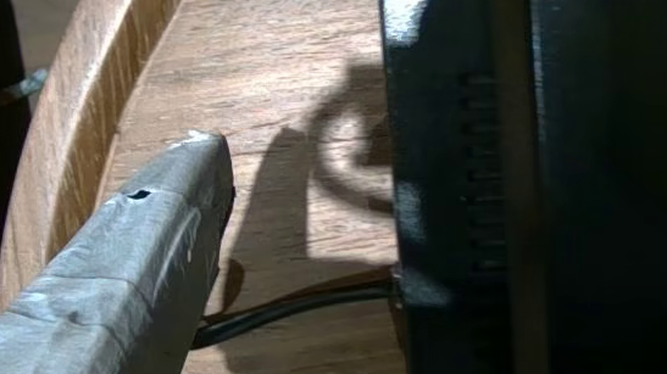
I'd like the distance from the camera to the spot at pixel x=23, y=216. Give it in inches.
7.4 inches
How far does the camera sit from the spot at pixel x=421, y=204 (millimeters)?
136 millimeters
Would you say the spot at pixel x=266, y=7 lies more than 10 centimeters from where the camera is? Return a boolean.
true
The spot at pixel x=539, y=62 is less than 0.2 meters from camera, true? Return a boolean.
true
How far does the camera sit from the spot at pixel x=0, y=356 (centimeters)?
9.4 centimeters
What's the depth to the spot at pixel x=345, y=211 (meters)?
0.183 meters
